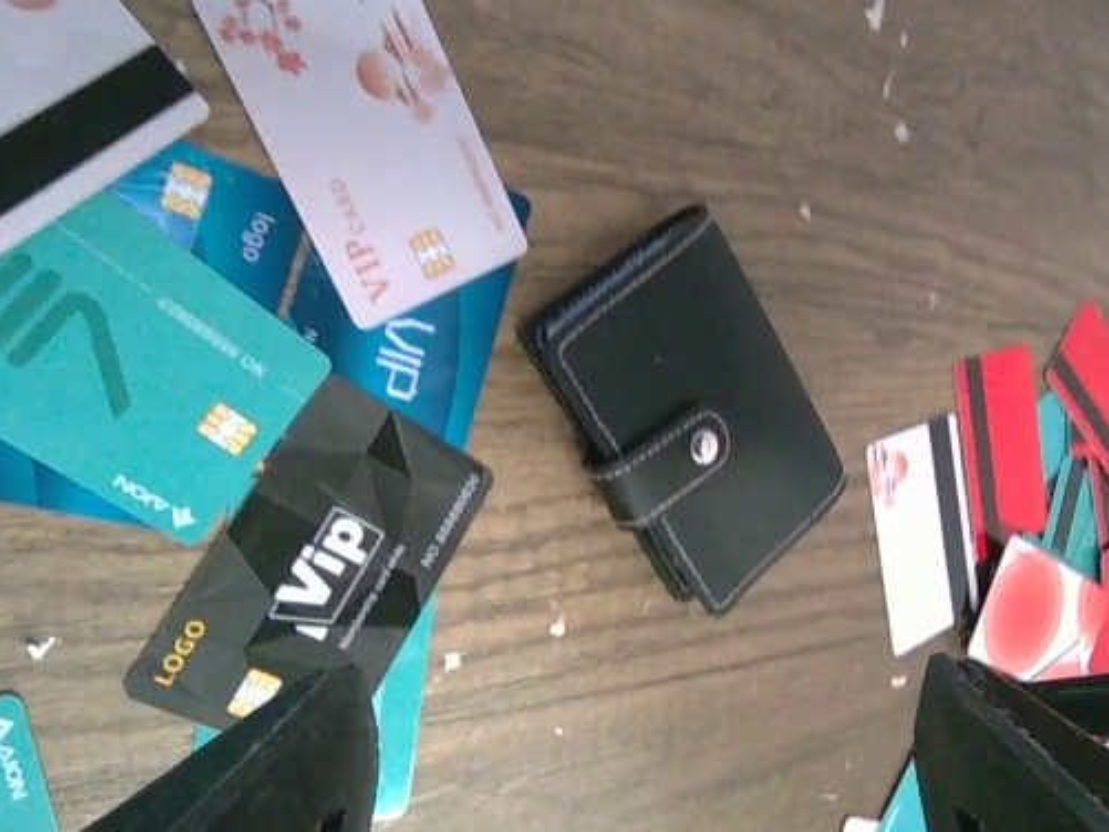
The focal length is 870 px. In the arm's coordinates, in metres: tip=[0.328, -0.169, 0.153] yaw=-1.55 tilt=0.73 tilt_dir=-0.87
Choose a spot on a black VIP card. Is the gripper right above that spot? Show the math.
Black VIP card: at (313, 556)
Spot straight below the gripper: (314, 540)
Gap right in the picture ≈ 0.000 m
Gap up in the picture ≈ -0.004 m
Picture right, in the arm's axes = (cos(yaw), sin(yaw)) = (cos(-1.55), sin(-1.55)) = (0.021, -1.000)
Picture up, in the arm's axes = (-sin(yaw), cos(yaw)) = (1.000, 0.021)
Move = gap right * picture right + gap up * picture up = 0.000 * (0.021, -1.000) + (-0.004) * (1.000, 0.021) = (-0.004, 0.000) m
Target = tip + move = (0.328, -0.169) + (-0.004, 0.000) = (0.324, -0.169) m
Length of the move = sqrt((-0.004)^2 + 0.000^2) = 0.004 m
Lined up (within 0.02 m)? 0.004 < 0.02, so yes
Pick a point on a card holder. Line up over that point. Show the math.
Card holder: at (689, 401)
Spot straight below the gripper: (314, 540)
Gap right in the picture ≈ 0.102 m
Gap up in the picture ≈ 0.033 m
Picture right, in the arm's axes = (cos(yaw), sin(yaw)) = (cos(-1.55), sin(-1.55)) = (0.021, -1.000)
Picture up, in the arm's axes = (-sin(yaw), cos(yaw)) = (1.000, 0.021)
Move = gap right * picture right + gap up * picture up = 0.102 * (0.021, -1.000) + 0.033 * (1.000, 0.021) = (0.035, -0.101) m
Target = tip + move = (0.328, -0.169) + (0.035, -0.101) = (0.363, -0.270) m
Length of the move = sqrt(0.035^2 + (-0.101)^2) = 0.107 m
Already lined up (within 0.02 m)? 0.107 >= 0.02, so no
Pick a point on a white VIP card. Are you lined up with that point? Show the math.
White VIP card: at (357, 125)
Spot straight below the gripper: (314, 540)
Gap right in the picture ≈ 0.011 m
Gap up in the picture ≈ 0.103 m
Picture right, in the arm's axes = (cos(yaw), sin(yaw)) = (cos(-1.55), sin(-1.55)) = (0.021, -1.000)
Picture up, in the arm's axes = (-sin(yaw), cos(yaw)) = (1.000, 0.021)
Move = gap right * picture right + gap up * picture up = 0.011 * (0.021, -1.000) + 0.103 * (1.000, 0.021) = (0.103, -0.009) m
Target = tip + move = (0.328, -0.169) + (0.103, -0.009) = (0.431, -0.178) m
Length of the move = sqrt(0.103^2 + (-0.009)^2) = 0.103 m
Lined up (within 0.02 m)? 0.103 >= 0.02, so no
